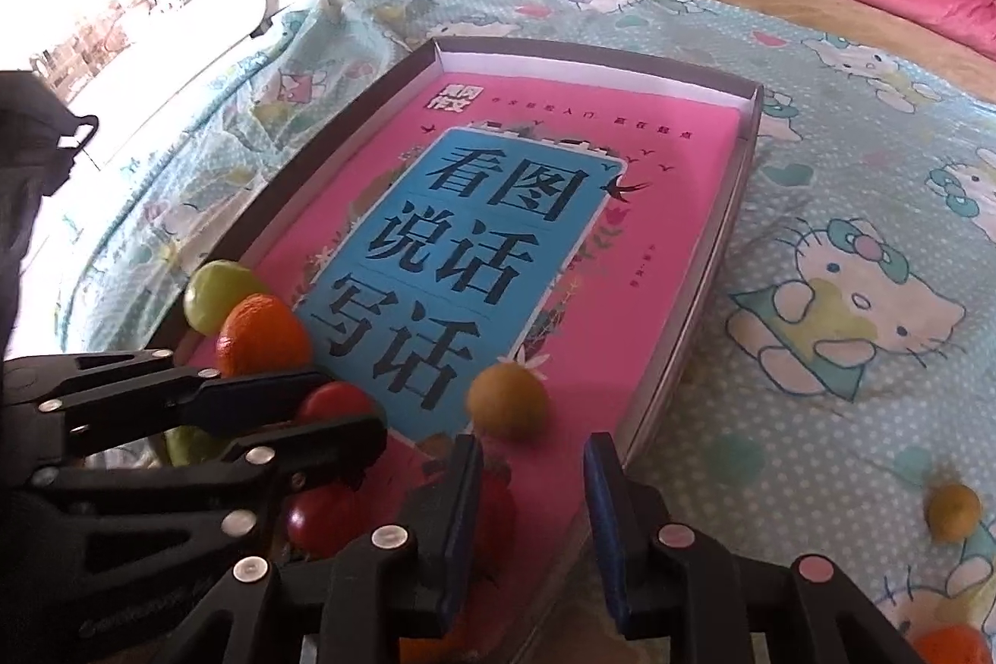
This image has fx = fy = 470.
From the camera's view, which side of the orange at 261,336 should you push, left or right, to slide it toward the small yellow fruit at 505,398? left
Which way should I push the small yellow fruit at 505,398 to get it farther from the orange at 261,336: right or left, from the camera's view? right
